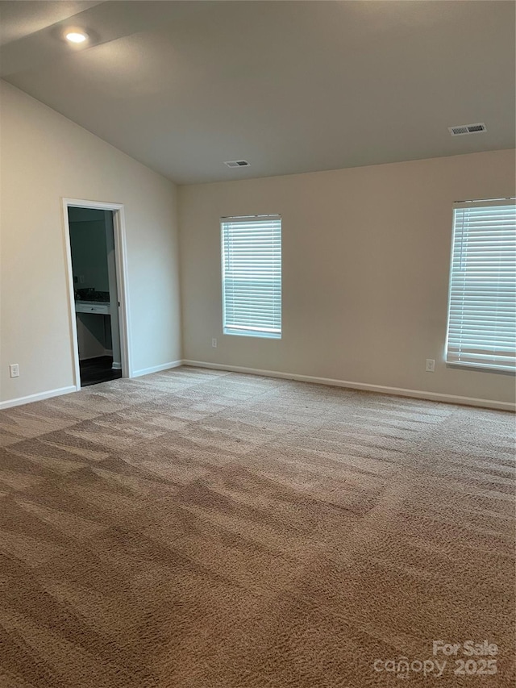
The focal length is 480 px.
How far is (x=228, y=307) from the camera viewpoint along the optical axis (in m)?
6.59

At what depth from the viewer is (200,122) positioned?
4.86 m

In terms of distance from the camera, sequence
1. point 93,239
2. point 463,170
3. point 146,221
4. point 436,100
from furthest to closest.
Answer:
point 93,239 → point 146,221 → point 463,170 → point 436,100

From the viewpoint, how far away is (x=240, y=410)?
192 inches

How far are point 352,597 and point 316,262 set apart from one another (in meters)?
4.09

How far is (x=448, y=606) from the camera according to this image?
2125 millimetres

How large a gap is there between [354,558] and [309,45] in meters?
3.43

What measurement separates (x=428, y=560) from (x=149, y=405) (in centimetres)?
333

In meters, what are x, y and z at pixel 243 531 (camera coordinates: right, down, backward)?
(-0.08, 1.05, -2.69)

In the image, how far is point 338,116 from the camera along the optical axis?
14.3 feet

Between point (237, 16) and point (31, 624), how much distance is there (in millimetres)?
3721

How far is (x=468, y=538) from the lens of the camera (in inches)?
104

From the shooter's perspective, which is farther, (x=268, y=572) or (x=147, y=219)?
(x=147, y=219)

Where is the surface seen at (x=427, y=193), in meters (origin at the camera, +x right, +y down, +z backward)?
(1.73, -1.53, -4.89)

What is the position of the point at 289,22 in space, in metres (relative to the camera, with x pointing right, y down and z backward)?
(0.21, -2.19, -3.27)

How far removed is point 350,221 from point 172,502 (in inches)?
145

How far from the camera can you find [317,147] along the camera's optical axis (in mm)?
4965

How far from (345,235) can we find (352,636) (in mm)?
4265

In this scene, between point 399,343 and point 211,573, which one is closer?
point 211,573

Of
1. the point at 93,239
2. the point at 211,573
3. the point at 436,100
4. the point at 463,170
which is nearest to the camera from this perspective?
the point at 211,573

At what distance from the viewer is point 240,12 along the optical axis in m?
3.22

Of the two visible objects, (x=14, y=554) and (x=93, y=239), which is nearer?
(x=14, y=554)

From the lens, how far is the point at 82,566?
7.88 feet
